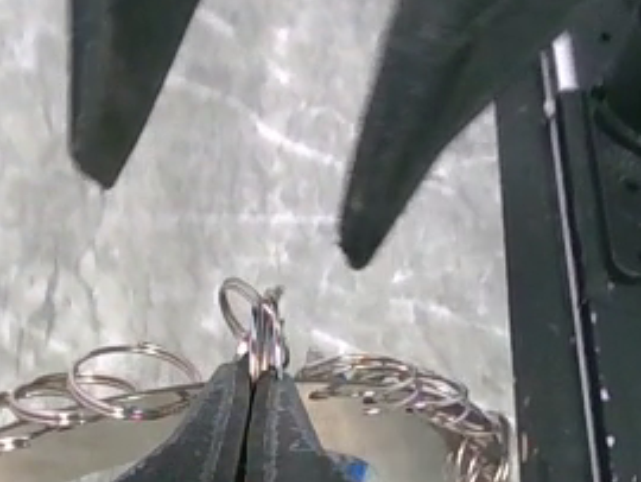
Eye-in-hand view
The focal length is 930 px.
* **point (568, 112) camera range:** 48 cm
* **farther object (point (46, 278) | point (578, 48)):** Point (578, 48)
* **direct distance point (46, 278)–point (578, 48):** 30 cm
* **point (468, 198) vs point (229, 454) nearer:** Point (229, 454)
* **camera-to-point (492, 229) distance:** 44 cm
